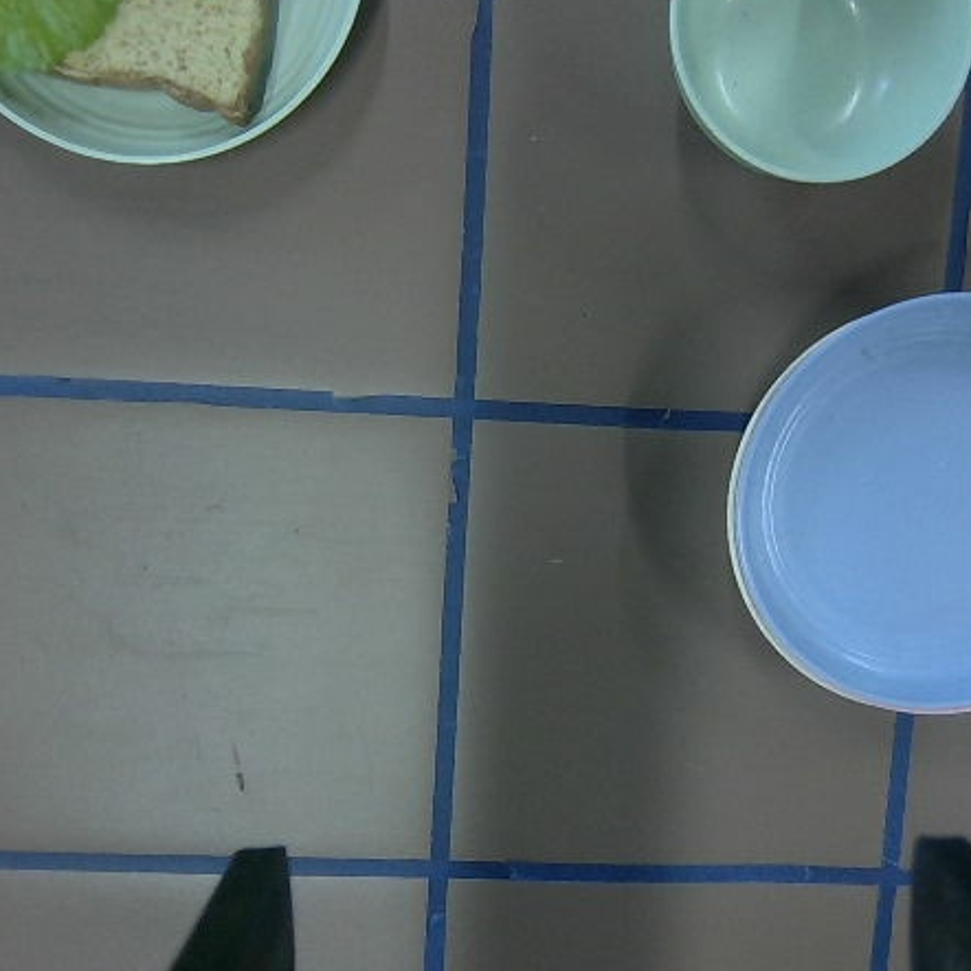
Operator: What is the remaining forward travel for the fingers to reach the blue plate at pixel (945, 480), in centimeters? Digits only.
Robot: 36.3
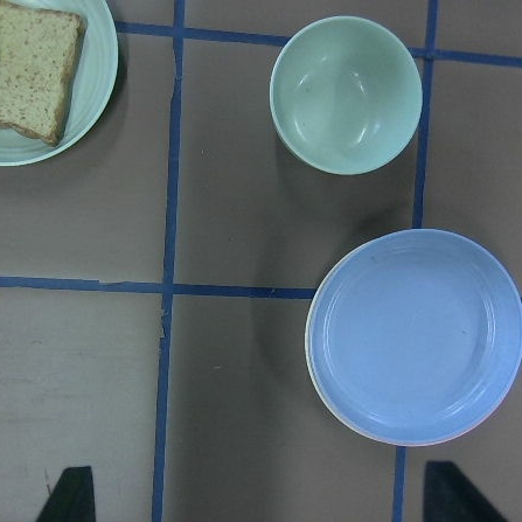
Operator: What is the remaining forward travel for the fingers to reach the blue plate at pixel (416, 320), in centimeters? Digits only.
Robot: 37.3
